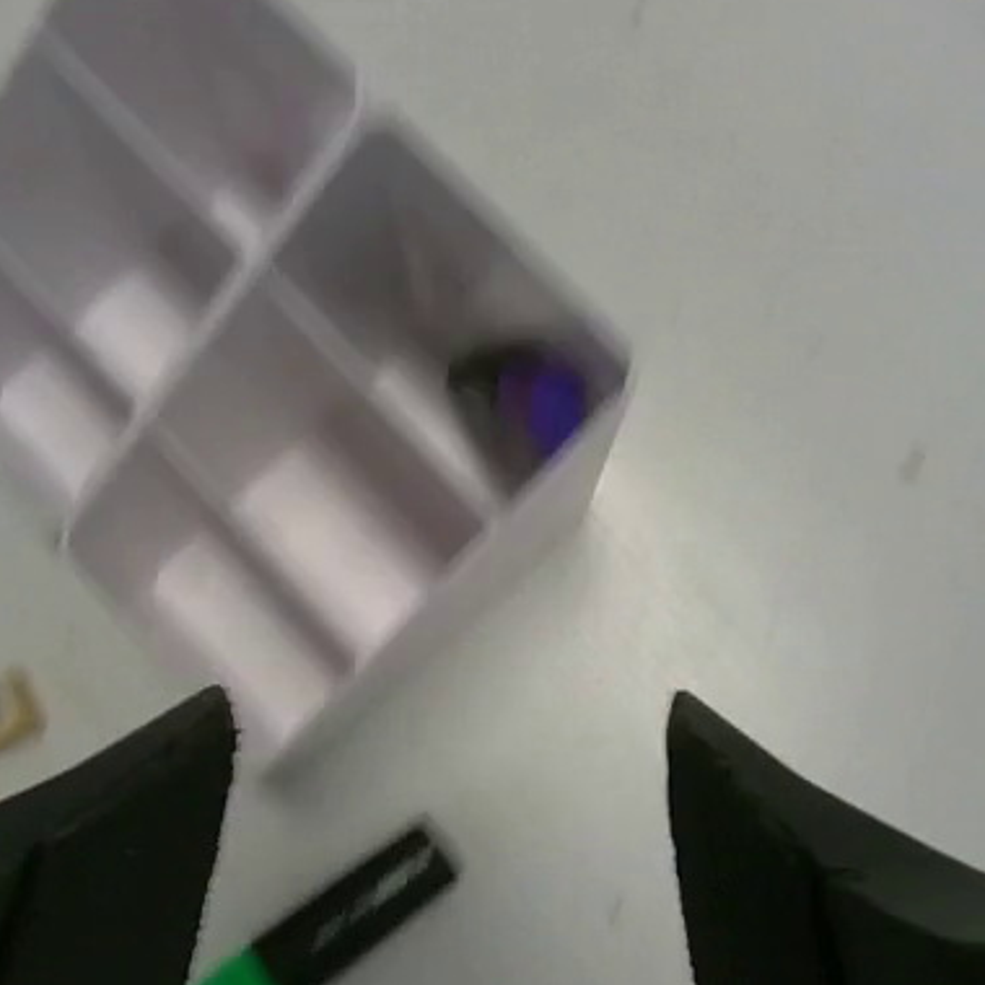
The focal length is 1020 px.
How far left/right must the TCP travel to sit in line with the green highlighter near (353, 913)?
A. left by 4.0 centimeters
B. right by 4.0 centimeters
Answer: A
How far in the gripper's pointing direction does the green highlighter near (353, 913) lie beyond the fingertips?
A. 3.0 centimeters
B. 8.6 centimeters
C. 14.6 centimeters
D. 5.1 centimeters
Answer: D
